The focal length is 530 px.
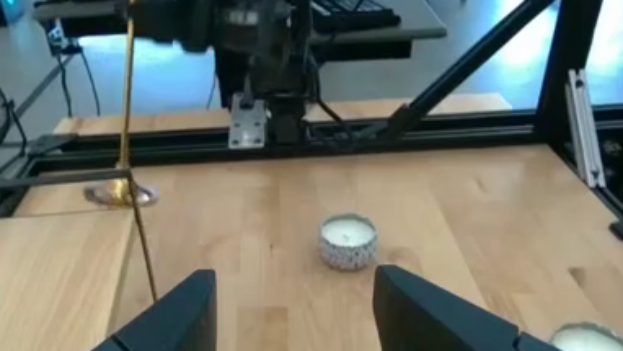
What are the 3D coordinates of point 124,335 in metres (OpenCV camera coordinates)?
(-0.026, 0.023, 0.071)

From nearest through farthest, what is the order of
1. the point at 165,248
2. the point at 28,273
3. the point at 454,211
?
the point at 28,273 < the point at 165,248 < the point at 454,211

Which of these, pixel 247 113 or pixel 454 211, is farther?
pixel 247 113

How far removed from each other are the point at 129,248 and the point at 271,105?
407 millimetres

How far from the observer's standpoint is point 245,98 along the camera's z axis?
0.850m

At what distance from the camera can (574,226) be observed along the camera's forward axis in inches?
24.41

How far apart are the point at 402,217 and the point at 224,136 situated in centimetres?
29.7

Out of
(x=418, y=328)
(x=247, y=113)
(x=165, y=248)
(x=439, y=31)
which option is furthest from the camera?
(x=439, y=31)

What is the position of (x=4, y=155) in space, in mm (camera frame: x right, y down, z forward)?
(-1581, -104, 2537)

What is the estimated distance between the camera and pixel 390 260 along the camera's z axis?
22.38 inches

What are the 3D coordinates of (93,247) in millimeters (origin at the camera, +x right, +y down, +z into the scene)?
(-154, 50, 355)

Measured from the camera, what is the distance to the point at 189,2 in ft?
1.509

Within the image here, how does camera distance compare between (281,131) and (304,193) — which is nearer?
(304,193)

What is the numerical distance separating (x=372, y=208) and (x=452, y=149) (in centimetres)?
18.6

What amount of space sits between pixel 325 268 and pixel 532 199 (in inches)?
10.91

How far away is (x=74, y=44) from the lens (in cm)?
105.1

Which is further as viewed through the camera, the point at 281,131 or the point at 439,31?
the point at 439,31

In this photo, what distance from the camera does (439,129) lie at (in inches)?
31.47

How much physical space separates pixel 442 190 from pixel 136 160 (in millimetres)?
418

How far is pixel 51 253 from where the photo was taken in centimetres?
34.7

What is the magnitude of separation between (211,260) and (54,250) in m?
0.230

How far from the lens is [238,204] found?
654mm

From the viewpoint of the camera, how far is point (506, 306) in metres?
0.515
